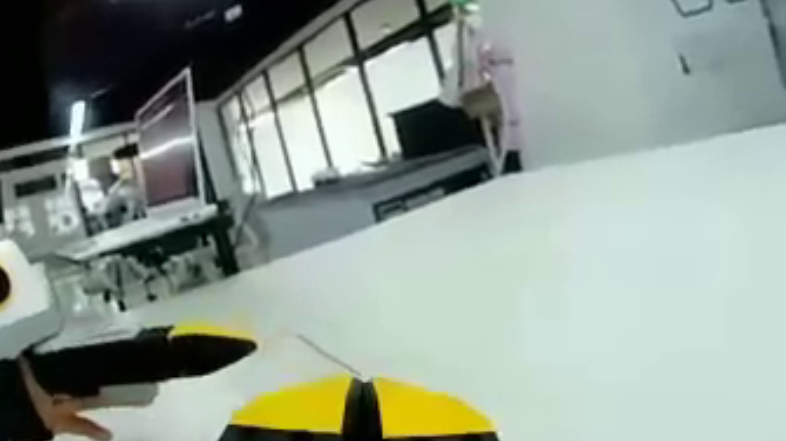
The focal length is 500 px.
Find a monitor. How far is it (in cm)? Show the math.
Position in the image: (167, 118)
Opposite edges: (162, 87), (173, 202)
Size in the image = √((173 − 162)² + (202 − 87)²) = 116 px
True size ≈ 22.6 cm
Depth = focal length × true size / size in the image = 500 × 22.6 / 116 = 97.4 cm
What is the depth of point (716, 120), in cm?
214.7
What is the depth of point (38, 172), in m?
5.42
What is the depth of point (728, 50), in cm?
203.1
